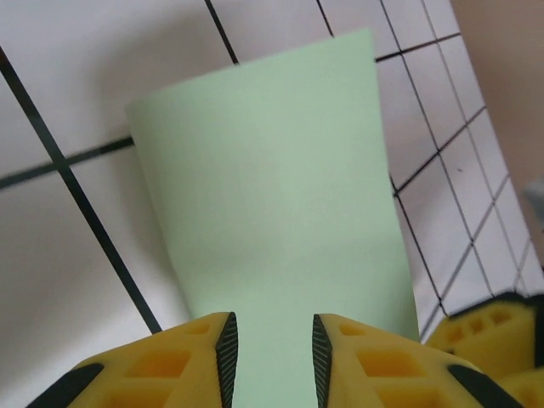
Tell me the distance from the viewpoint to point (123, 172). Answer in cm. 13.1
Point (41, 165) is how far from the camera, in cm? 11.4
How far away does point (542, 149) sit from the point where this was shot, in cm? 49.3
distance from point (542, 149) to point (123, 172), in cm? 59.1
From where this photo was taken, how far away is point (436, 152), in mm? 320
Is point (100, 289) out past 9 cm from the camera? yes
